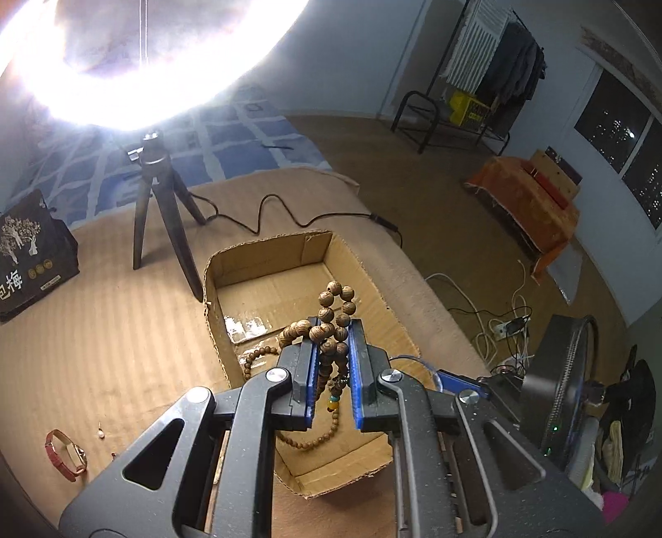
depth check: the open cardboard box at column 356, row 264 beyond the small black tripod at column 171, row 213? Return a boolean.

True

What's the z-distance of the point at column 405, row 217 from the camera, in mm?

1053 mm

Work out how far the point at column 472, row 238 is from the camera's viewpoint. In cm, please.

110 cm

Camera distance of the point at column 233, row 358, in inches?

9 in

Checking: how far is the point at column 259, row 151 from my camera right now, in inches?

21 in

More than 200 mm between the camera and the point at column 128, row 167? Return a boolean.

True

